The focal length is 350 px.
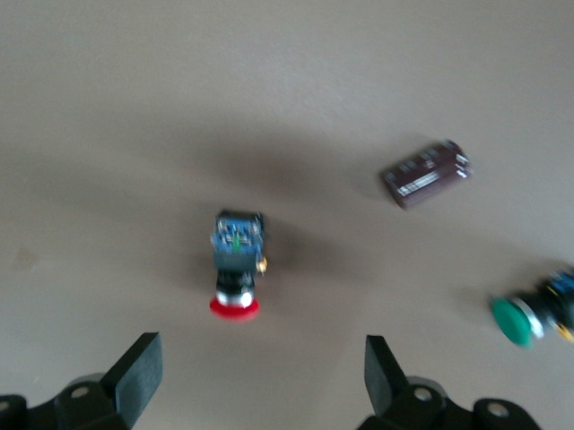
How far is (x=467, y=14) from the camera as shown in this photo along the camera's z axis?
9.02 inches

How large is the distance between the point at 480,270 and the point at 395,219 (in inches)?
3.30

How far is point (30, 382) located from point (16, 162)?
0.203 meters

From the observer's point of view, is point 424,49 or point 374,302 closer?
point 424,49

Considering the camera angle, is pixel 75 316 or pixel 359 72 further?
pixel 75 316

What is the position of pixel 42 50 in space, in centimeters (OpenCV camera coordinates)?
(-17.1, -11.5, 23.9)

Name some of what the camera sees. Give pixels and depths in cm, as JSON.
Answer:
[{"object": "dark capacitor", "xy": [427, 174], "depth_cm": 23.8}, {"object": "red button", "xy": [237, 269], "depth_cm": 25.4}]

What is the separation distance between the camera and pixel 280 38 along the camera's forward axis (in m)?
0.235

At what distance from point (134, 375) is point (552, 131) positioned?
0.301 m

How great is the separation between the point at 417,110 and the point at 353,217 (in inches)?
3.53

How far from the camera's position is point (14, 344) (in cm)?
30.4

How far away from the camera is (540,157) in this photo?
25.4 cm

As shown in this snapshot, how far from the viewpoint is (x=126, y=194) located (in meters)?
0.267

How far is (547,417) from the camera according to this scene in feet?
1.045

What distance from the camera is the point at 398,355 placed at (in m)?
0.303

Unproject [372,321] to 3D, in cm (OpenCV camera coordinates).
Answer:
(7.1, 8.9, 29.3)

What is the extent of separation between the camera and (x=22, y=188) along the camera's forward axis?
266 mm

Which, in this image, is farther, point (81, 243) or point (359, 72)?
point (81, 243)
